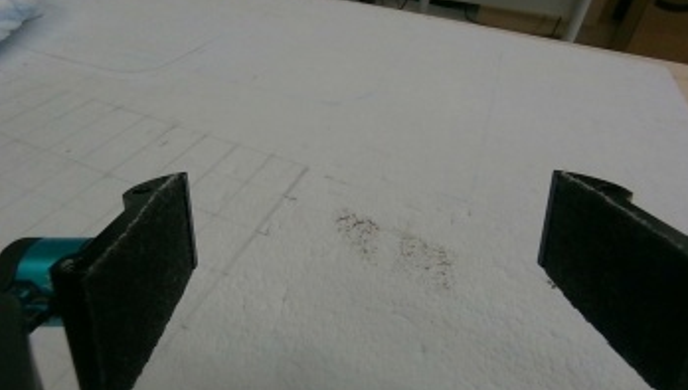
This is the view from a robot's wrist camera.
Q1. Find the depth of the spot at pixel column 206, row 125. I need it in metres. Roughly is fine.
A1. It's 0.23 metres away.

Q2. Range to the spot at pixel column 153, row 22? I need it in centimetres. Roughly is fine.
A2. Roughly 34 centimetres.

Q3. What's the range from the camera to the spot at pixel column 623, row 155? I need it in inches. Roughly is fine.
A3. It's roughly 9 inches from the lens.

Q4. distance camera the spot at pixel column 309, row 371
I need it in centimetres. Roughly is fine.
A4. It's 13 centimetres away.

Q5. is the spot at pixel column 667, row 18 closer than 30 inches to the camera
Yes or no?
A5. No.

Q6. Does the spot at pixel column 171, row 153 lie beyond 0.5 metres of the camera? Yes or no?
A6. No.

